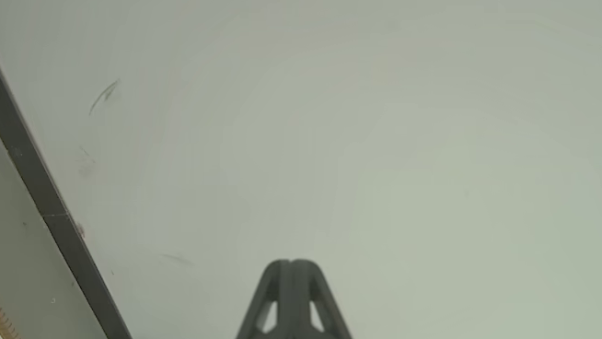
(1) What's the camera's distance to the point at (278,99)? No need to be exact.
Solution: 46 cm.
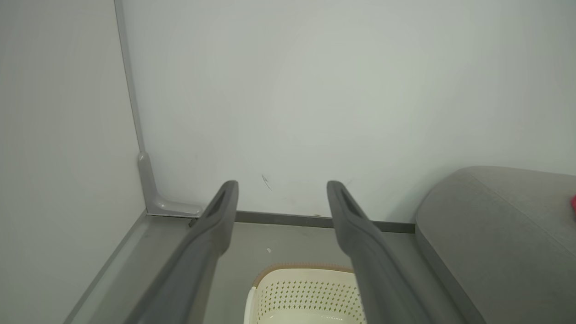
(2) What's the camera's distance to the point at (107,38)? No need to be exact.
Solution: 40 cm.
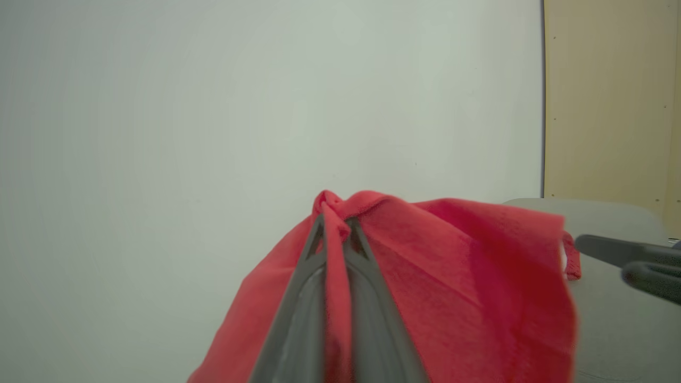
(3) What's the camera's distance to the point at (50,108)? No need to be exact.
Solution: 31 cm.
